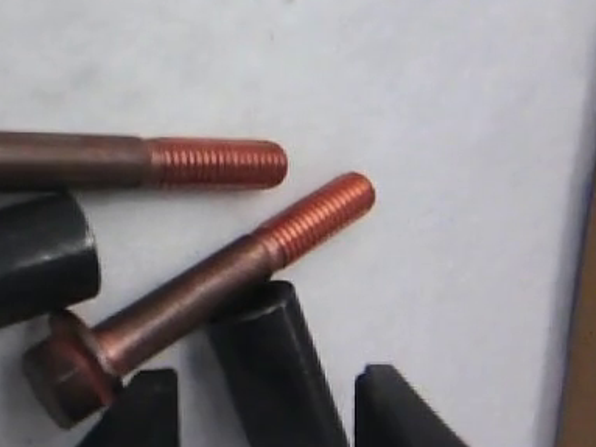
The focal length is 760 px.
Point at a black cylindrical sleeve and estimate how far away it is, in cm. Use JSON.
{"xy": [277, 380], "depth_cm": 13.1}
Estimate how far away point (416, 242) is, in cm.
16.4
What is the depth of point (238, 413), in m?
0.135
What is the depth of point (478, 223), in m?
0.172
